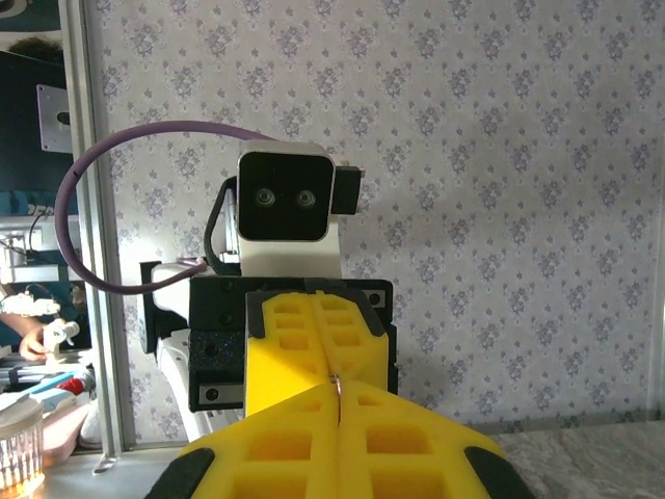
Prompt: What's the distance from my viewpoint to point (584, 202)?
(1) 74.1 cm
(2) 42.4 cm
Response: (1)

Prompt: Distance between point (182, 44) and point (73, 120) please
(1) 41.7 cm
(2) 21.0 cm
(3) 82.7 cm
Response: (2)

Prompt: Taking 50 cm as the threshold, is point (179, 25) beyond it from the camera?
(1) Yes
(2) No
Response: (1)

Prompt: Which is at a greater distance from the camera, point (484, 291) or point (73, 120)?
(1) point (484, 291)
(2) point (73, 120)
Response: (1)

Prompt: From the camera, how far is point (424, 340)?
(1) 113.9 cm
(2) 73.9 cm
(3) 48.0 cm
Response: (2)

